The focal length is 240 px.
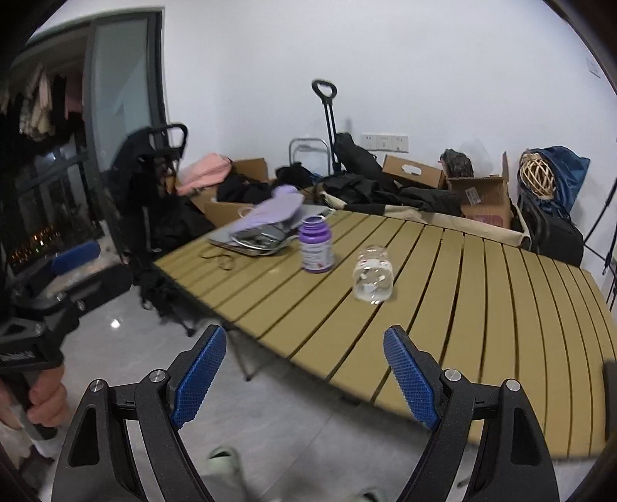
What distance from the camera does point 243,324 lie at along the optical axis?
352mm

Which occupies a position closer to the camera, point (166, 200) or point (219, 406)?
point (219, 406)

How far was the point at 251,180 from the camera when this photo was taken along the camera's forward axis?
5.333ft

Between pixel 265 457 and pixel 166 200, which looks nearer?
pixel 265 457

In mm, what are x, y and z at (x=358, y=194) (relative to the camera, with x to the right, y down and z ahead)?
(196, -251, 838)

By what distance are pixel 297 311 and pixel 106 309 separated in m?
1.596

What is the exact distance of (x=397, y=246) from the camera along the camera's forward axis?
0.513 meters

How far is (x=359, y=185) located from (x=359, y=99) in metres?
0.588

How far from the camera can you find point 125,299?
128.2 centimetres

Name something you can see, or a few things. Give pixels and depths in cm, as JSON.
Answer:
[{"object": "bottle", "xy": [316, 245], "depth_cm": 42.5}, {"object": "jar", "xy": [373, 273], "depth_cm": 34.0}]

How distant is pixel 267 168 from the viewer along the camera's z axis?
5.132 feet

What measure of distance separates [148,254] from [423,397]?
1234 millimetres

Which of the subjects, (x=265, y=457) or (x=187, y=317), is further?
(x=187, y=317)

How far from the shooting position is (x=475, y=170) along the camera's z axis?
760 mm

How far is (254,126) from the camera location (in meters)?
1.448

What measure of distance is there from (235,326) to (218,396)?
0.559m

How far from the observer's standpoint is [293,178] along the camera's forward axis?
3.369 ft

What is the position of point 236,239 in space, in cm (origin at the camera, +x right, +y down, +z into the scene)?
(-16.0, -5.1, 53.5)
